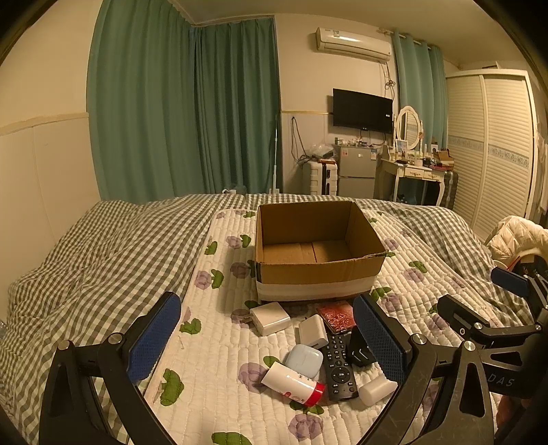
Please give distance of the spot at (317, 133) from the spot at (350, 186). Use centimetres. About 68.6 cm.
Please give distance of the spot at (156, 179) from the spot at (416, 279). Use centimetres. About 154.3 cm.
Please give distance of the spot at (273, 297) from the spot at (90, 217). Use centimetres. About 79.8 cm.
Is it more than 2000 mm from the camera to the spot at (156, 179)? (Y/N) N.
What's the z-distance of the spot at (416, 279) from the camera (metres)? About 0.347 m.
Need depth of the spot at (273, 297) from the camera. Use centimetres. About 34.1 cm.
